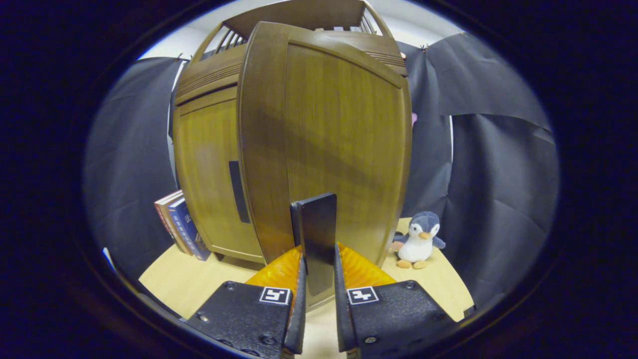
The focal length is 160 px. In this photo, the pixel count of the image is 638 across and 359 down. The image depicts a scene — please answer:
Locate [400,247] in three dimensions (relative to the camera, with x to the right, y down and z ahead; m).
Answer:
(0.279, 0.249, 0.456)

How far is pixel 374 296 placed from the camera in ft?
0.189

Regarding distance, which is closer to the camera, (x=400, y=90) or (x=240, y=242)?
(x=400, y=90)

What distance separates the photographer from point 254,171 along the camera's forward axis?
0.128 meters

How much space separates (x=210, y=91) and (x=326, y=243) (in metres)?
0.409

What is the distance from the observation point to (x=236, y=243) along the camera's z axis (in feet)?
1.253

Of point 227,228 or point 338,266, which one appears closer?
point 338,266

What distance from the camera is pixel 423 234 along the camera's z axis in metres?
0.376

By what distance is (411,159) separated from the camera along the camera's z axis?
82.9 centimetres

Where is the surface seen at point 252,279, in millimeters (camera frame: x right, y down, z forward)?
(-44, 71, 79)

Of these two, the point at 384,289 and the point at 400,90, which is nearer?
the point at 384,289

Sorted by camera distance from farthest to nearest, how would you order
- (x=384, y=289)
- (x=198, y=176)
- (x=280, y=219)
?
(x=198, y=176), (x=280, y=219), (x=384, y=289)

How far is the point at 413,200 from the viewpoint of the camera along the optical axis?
2.929ft

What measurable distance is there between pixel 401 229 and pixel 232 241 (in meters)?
0.715

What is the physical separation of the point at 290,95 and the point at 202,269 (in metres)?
0.669

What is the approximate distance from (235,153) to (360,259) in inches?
12.17

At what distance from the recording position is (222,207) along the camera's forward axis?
13.37 inches

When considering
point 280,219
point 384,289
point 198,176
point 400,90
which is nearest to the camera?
point 384,289

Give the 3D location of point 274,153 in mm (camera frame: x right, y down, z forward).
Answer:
(-39, -29, 132)

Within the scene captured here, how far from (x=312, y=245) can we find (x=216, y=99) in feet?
1.215

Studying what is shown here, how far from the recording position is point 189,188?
32.5cm

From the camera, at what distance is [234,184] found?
0.894 ft

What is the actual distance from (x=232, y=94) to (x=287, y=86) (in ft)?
0.764
